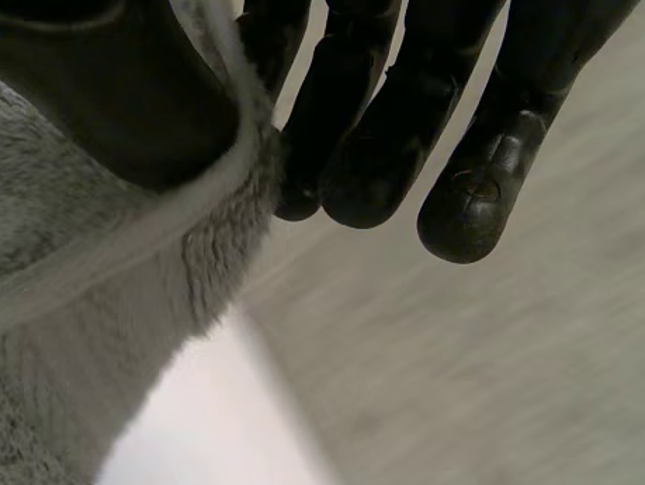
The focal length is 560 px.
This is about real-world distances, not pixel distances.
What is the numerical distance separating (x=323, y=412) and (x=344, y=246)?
0.616 ft

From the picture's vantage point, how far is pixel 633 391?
0.51 m

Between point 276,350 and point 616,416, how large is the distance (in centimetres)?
35.0

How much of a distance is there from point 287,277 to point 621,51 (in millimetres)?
417

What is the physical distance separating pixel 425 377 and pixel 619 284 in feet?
0.67

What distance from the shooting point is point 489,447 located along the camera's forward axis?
0.55 m

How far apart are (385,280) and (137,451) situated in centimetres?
32.1

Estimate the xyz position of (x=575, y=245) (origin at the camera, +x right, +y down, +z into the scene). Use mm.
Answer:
(245, 3, 553)

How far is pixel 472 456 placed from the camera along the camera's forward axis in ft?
1.81

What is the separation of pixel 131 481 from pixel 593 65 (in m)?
0.57

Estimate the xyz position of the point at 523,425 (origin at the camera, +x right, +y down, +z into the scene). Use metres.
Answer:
(0.194, 0.177, 0.540)

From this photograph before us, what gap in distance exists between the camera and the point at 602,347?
528 millimetres

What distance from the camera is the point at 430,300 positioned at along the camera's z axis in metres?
0.59

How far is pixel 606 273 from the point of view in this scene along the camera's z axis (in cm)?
53.8

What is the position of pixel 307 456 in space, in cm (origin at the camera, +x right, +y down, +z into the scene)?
(-1.7, 23.6, 60.3)

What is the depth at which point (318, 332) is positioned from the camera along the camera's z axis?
63.1 cm

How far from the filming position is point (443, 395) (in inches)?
22.46

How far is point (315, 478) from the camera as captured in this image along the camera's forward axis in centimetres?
58.7
